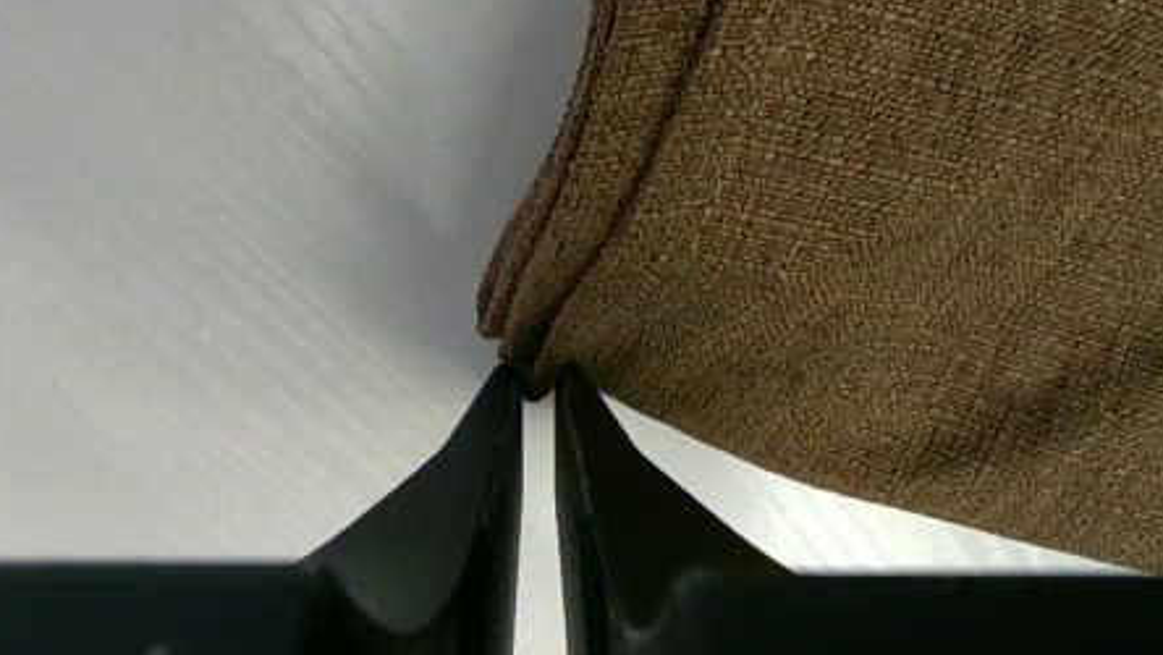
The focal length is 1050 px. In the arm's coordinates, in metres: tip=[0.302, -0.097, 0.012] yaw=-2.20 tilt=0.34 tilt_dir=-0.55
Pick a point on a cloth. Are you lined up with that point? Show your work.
Cloth: at (965, 184)
Spot straight below the gripper: (533, 381)
Offset right in the image: about 0.055 m
Offset up in the image: about 0.035 m
Image right, in the arm's axes = (cos(yaw), sin(yaw)) = (cos(-2.20), sin(-2.20)) = (-0.589, -0.808)
Image up, in the arm's axes = (-sin(yaw), cos(yaw)) = (0.808, -0.589)
Move = offset right * image right + offset up * image up = 0.055 * (-0.589, -0.808) + 0.035 * (0.808, -0.589) = (-0.004, -0.065) m
Target = tip + move = (0.302, -0.097) + (-0.004, -0.065) = (0.298, -0.162) m
Length of the move = sqrt((-0.004)^2 + (-0.065)^2) = 0.065 m
Lined up (within 0.02 m)? 0.065 >= 0.02, so no
